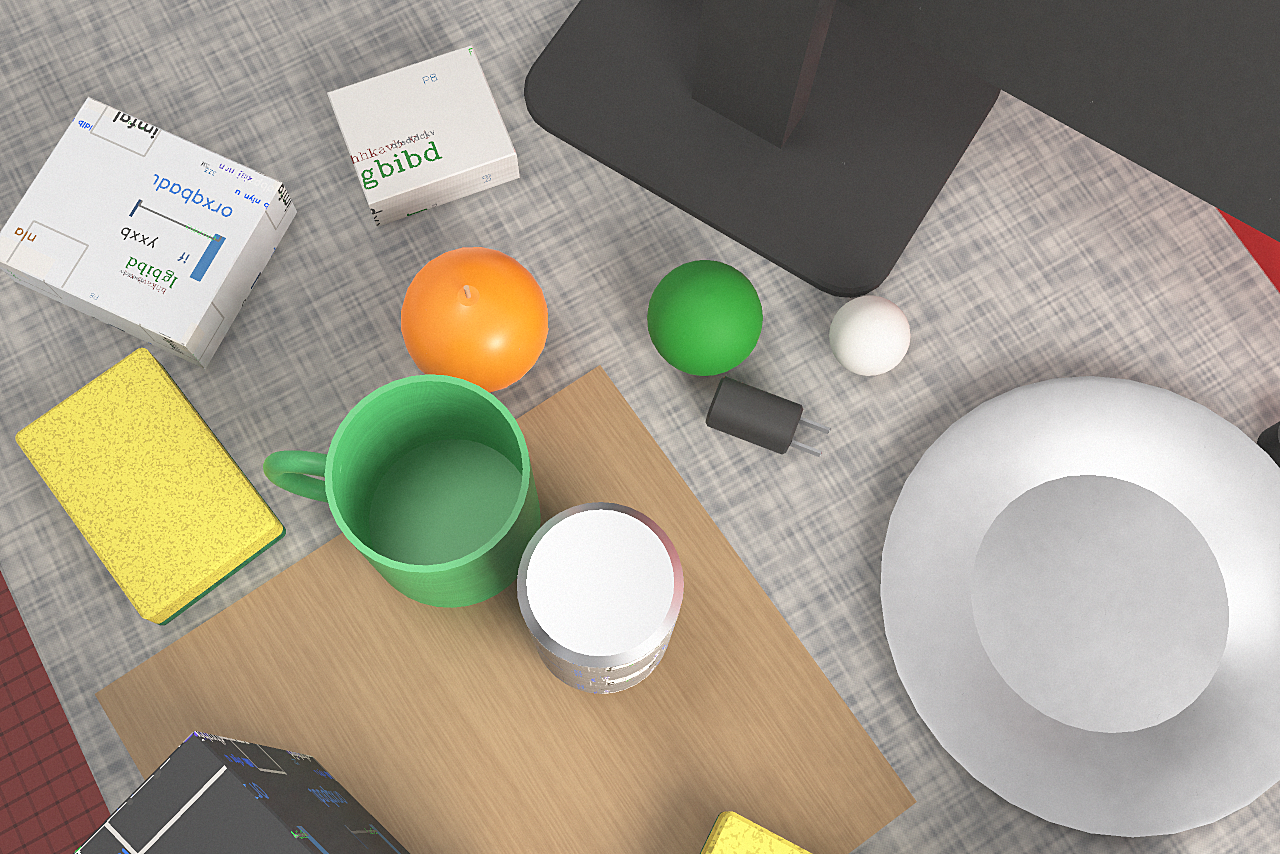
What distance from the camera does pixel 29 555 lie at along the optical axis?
654mm

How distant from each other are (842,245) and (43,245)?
15.61 inches

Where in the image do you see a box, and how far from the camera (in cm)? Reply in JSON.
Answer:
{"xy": [145, 231], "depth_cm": 66.4}

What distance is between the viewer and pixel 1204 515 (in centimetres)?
66.7

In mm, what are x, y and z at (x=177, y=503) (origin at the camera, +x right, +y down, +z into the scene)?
(-217, 36, 637)

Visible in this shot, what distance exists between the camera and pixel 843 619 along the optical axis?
655 millimetres

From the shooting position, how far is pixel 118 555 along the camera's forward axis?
0.629m

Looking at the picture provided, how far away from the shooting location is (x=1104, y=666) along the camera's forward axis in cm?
64.7

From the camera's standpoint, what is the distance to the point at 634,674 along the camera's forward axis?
0.585 m

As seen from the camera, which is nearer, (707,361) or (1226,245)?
(707,361)

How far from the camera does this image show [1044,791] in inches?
24.38

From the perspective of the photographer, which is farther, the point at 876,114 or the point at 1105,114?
the point at 876,114

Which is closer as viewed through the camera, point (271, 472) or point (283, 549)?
point (271, 472)

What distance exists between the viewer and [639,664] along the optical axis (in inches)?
21.77

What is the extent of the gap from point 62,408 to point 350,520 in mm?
166

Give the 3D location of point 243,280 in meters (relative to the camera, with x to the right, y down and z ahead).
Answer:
(-0.199, -0.073, 0.679)

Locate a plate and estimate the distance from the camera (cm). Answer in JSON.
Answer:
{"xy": [1094, 604], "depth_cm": 65.5}

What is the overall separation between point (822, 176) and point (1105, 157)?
156 mm

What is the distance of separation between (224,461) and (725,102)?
31.0cm
